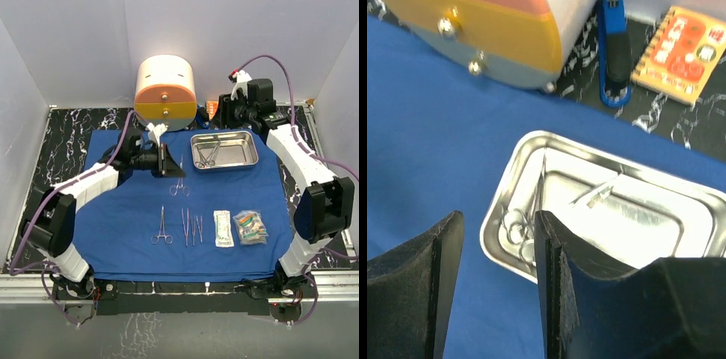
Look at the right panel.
<question>Jaw opening for the small orange box located at x=682, y=52? Give it in cm. Round it. Return JSON.</question>
<answer>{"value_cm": 8}</answer>
